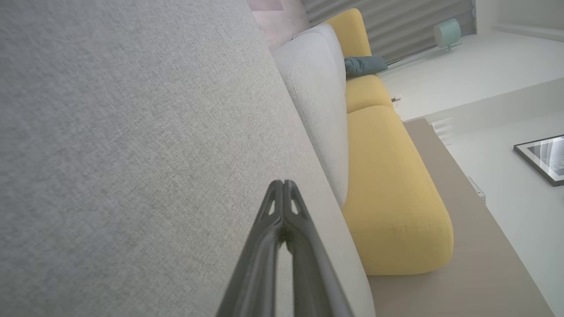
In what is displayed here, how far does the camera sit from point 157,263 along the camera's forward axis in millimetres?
126

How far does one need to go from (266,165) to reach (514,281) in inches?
39.40

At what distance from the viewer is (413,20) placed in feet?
9.43

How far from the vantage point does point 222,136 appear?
0.19 metres

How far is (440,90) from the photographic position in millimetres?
1972

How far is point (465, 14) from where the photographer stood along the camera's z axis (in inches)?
106.54

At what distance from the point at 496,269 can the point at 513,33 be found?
312.9 cm

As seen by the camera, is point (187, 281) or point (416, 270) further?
point (416, 270)

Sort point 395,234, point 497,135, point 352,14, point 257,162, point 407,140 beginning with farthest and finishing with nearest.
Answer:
point 352,14, point 497,135, point 407,140, point 395,234, point 257,162

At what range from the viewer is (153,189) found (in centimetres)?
13.2

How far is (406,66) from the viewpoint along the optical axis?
289.7 cm

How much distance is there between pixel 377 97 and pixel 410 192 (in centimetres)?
110.1

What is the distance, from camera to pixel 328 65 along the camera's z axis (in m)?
1.08

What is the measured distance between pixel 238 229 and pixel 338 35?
109.22 inches

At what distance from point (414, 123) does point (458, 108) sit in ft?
1.17

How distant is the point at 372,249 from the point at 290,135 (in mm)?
658

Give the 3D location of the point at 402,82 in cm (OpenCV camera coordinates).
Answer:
(141.7, -101.3, 249.7)

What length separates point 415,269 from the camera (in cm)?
80.9

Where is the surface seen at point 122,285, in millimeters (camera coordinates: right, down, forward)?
(-84, 63, 110)

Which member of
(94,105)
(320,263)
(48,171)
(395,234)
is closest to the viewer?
(320,263)

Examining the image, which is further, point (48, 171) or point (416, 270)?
point (416, 270)

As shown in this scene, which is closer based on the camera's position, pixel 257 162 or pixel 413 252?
pixel 257 162

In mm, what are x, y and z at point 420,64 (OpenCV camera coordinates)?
(1777, -1335, 2709)
